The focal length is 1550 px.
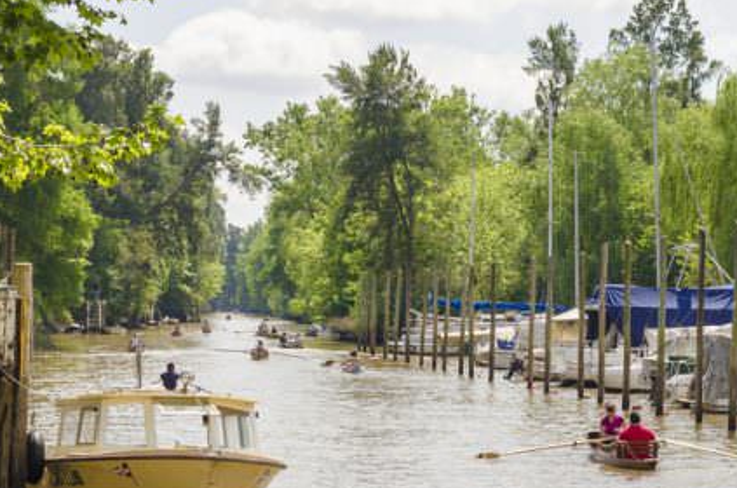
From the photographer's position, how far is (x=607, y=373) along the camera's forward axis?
188 feet

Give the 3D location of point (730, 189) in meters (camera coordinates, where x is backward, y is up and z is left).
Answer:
(-66.66, 2.34, -15.38)

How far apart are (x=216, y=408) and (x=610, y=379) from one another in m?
36.1

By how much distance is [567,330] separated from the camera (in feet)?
231

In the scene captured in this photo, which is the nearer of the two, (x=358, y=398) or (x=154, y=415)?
(x=154, y=415)

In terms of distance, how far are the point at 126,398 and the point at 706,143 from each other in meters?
48.7

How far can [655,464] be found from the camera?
3286cm

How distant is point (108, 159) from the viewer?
53.2 feet

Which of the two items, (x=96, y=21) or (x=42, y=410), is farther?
(x=42, y=410)

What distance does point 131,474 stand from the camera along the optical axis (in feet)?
72.7

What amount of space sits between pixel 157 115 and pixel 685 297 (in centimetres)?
4449

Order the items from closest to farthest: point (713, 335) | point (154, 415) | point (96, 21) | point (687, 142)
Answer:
point (96, 21) → point (154, 415) → point (713, 335) → point (687, 142)

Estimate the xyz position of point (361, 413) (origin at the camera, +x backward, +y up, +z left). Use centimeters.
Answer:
(-4842, -531, 22)

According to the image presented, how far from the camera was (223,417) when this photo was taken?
22730mm

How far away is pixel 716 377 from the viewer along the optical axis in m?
47.4

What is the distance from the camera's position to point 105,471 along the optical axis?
73.0 ft

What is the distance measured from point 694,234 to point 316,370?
18847mm

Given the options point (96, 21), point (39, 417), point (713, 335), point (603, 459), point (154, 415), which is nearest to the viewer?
point (96, 21)

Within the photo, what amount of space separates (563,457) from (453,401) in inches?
730

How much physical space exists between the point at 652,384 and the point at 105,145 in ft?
123

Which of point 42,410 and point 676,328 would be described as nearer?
point 42,410

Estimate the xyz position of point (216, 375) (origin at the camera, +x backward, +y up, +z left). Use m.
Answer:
(-68.46, -5.84, 6.72)

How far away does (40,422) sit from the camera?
3785cm
